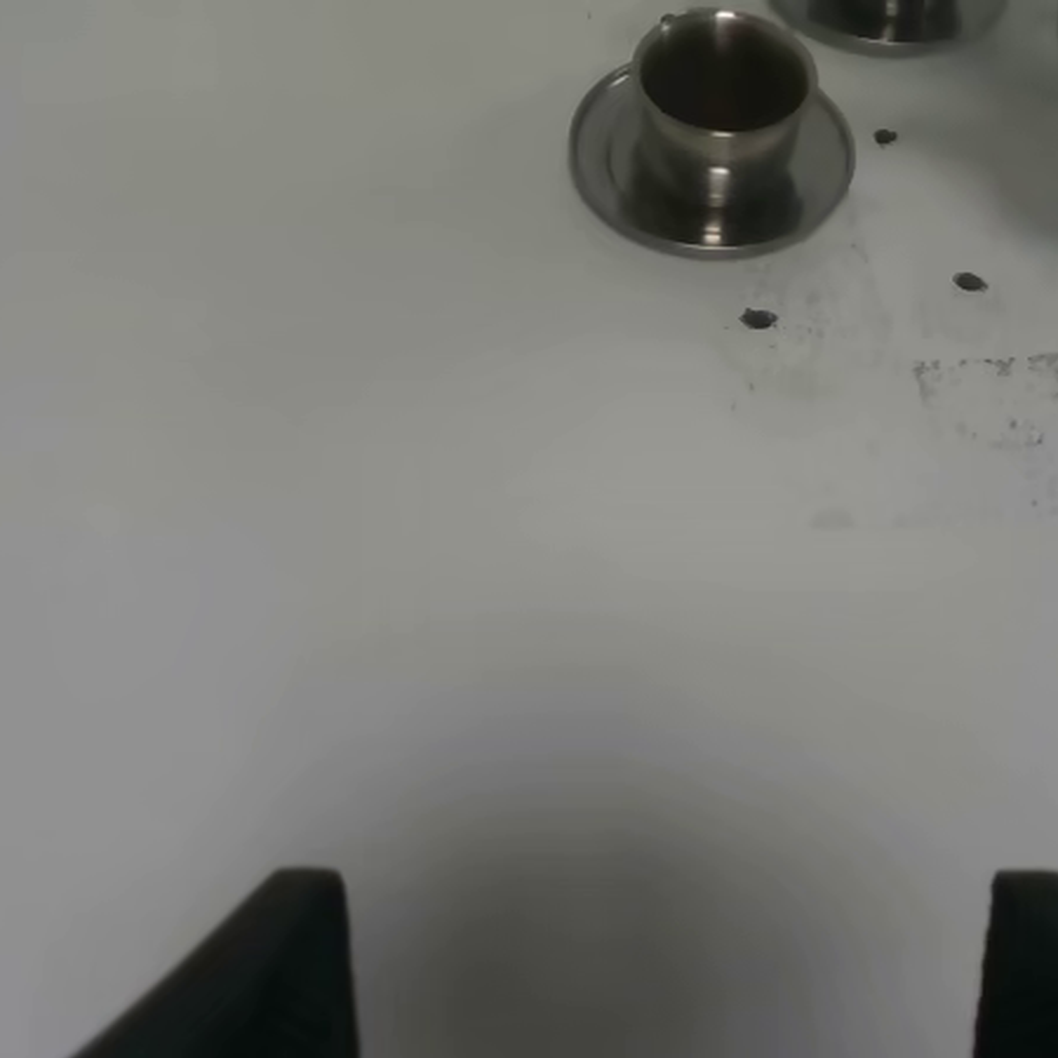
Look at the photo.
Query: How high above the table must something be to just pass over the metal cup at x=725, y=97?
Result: 1.6 inches
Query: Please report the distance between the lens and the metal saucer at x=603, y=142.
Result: 18.6 inches
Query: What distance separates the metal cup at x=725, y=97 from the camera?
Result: 18.0 inches
